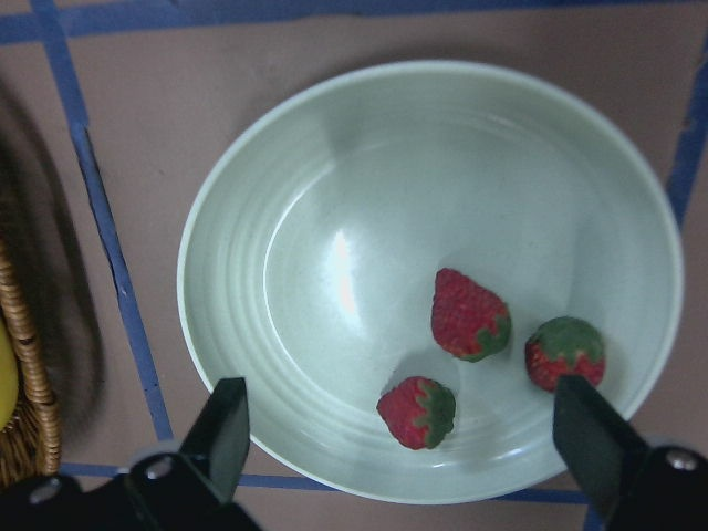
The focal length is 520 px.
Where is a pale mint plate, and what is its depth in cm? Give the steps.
Position in the image: (396, 172)
Edge pixels: (177, 282), (682, 282)
Size in pixels = 682 - 177 = 505 px
Actual size ≈ 19.2 cm
Distance = focal length × actual size / size in pixels = 520 × 19.2 / 505 = 19.8 cm
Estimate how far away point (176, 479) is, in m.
0.10
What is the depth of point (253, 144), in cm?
18.4
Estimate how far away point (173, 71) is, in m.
0.19
